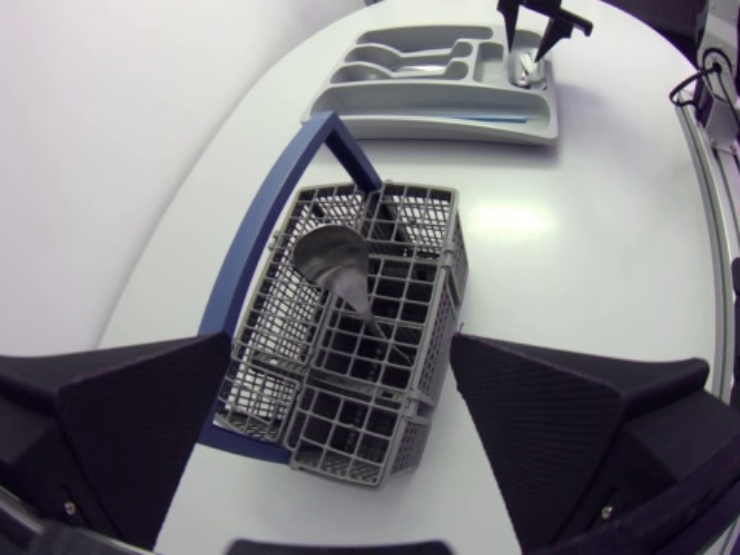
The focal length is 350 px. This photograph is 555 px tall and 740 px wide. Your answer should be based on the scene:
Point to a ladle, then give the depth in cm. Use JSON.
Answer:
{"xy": [336, 265], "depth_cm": 19.7}

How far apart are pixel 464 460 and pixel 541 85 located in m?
0.480

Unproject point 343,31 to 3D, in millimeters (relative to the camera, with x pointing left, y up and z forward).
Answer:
(55, 607, 710)

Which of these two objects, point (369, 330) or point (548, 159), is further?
point (548, 159)

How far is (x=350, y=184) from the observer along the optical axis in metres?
0.285

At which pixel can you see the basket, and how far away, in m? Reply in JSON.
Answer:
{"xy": [369, 333], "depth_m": 0.234}

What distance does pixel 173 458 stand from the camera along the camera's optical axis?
66 millimetres

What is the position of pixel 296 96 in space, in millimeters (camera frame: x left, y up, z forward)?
(143, 363, 623)

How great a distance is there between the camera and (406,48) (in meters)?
0.556

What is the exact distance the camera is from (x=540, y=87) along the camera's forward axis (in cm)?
40.3

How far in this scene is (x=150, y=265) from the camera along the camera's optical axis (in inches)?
21.48

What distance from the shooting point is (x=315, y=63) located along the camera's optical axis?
0.668m

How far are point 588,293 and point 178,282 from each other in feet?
1.824

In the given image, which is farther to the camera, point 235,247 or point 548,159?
point 548,159

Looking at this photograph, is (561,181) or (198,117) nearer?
(561,181)

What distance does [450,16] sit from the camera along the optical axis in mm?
593

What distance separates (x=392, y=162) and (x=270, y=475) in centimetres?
41.2

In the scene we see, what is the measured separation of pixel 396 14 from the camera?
0.669 metres

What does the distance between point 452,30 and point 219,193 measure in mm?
512
